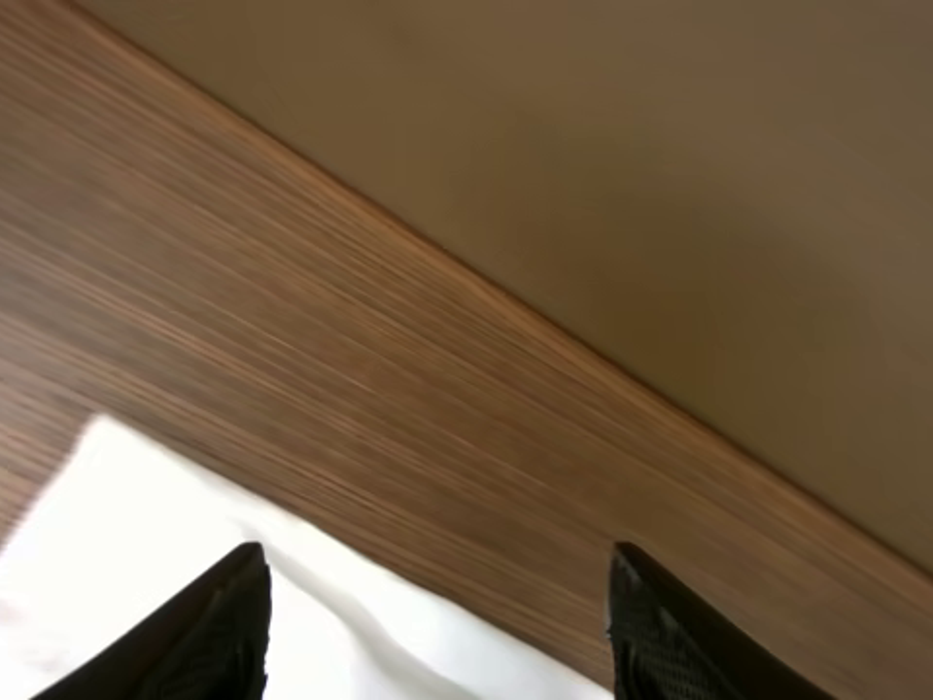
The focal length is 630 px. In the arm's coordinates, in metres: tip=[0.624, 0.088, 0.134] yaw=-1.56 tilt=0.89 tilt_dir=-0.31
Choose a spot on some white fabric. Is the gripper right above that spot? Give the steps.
White fabric: pixel (138, 518)
Where the gripper would land: (292, 585)
Gap right in the image ≈ -0.052 m
Gap up in the image ≈ 0.021 m
Image right, in the arm's axes = (cos(yaw), sin(yaw)) = (cos(-1.56), sin(-1.56)) = (0.011, -1.000)
Image up, in the arm's axes = (-sin(yaw), cos(yaw)) = (1.000, 0.011)
Move = gap right · image right + gap up · image up = -0.052 · (0.011, -1.000) + 0.021 · (1.000, 0.011) = (0.020, 0.052) m
Goal = tip + move = (0.624, 0.088) + (0.020, 0.052) = (0.644, 0.140) m
Distance to move = √(0.020² + 0.052²) = 0.056 m
Lined up (within 0.02 m)? 0.056 ≥ 0.02, so no
